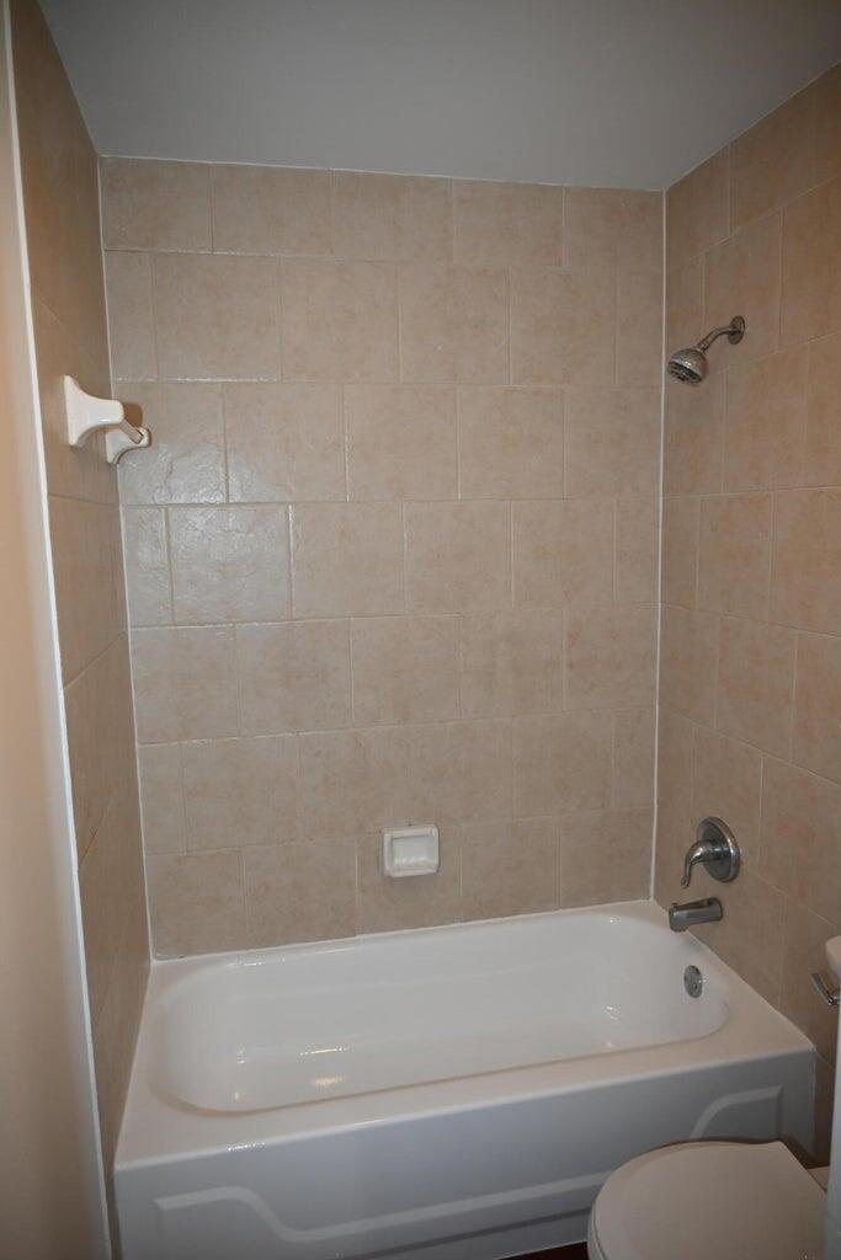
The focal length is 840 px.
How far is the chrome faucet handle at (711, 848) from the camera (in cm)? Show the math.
Edge pixels: (716, 817), (717, 882)
Actual span ~ 17.1 cm
Span in the image = sqrt((717 - 716)**2 + (882 - 817)**2) = 65 px
Distance from the camera = focal length * actual span / span in the image = 840 * 17.1 / 65 = 221.0 cm
